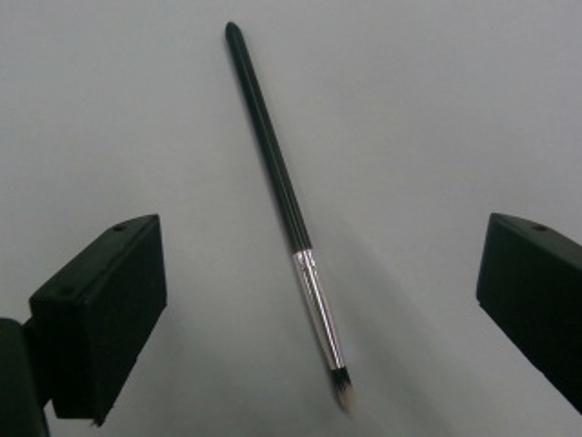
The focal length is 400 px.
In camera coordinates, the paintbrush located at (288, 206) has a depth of 5.8 in.
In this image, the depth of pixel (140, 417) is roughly 5.2 in.
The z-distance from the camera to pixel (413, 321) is 5.6 in.
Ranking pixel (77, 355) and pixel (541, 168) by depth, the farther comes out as pixel (541, 168).
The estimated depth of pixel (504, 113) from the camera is 6.4 in.
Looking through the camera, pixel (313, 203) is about 5.9 in away.
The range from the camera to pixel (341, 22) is 6.7 in.
